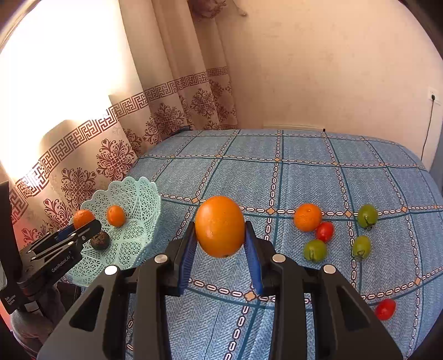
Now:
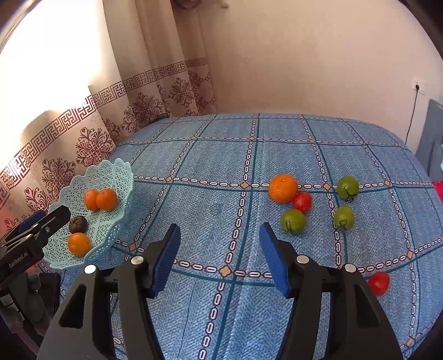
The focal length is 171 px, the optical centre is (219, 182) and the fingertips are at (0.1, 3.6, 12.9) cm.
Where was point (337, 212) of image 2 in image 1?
[356, 241]
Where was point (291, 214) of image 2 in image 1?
[315, 244]
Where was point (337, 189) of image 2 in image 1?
[358, 216]
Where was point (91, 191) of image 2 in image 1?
[114, 207]
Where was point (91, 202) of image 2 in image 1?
[114, 218]
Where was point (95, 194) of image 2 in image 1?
[119, 210]
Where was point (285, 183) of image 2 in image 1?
[310, 214]
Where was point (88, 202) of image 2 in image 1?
[111, 218]
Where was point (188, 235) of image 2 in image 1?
[215, 260]
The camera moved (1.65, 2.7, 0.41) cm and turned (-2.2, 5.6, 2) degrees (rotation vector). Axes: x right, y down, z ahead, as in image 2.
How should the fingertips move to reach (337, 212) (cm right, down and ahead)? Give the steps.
In image 1: (356, 241)
Lens distortion: too large to triangulate
Depth by eye ≈ 16.5 cm
Right of the camera ≈ 14.0 cm
Down from the camera ≈ 3.5 cm
From the fingertips = (right, down, depth) − fingertips = (14.0, 3.5, 16.5) − (0.1, 3.6, 12.9) = (13.9, -0.1, 3.6) cm
If I closed now, would that point be between the fingertips? no
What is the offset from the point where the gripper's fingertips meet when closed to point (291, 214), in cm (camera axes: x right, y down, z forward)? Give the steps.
In image 1: (315, 244)
Lens distortion: too large to triangulate
Depth by eye ≈ 17.3 cm
Right of the camera ≈ 7.9 cm
Down from the camera ≈ 3.5 cm
From the fingertips = (right, down, depth) − fingertips = (7.9, 3.5, 17.3) − (0.1, 3.6, 12.9) = (7.8, -0.1, 4.4) cm
If I closed now, would that point be between the fingertips? no
